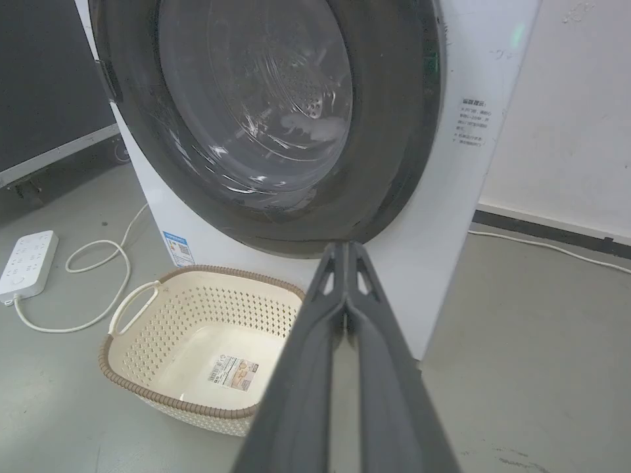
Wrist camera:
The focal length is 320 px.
(1) Give me the depth of pixel column 516, row 326. In millimetres, please.
Solution: 666 mm.
(2) So which is further, pixel column 115, row 60 or pixel column 528, row 21?
Solution: Pixel column 115, row 60.
(3) Give the depth of pixel column 618, row 433 relative to the camera. In millimetres, please.
Solution: 492 mm.
